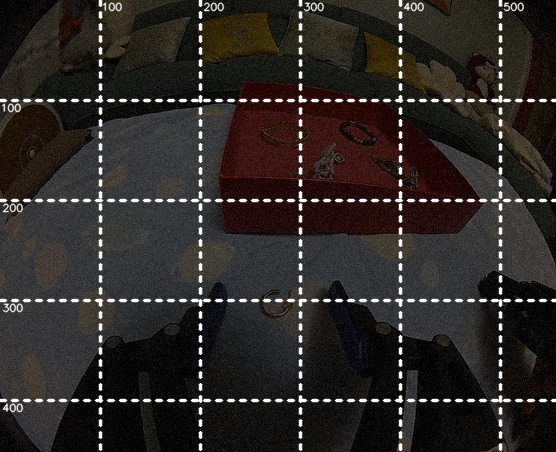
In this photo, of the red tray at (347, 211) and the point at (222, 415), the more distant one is the red tray at (347, 211).
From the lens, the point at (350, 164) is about 8.9 inches away.
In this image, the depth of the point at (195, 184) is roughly 7.1 inches.
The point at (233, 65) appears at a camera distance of 26.7 inches.
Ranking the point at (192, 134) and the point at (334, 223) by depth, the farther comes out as the point at (192, 134).
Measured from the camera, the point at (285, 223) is 5.7 inches away.
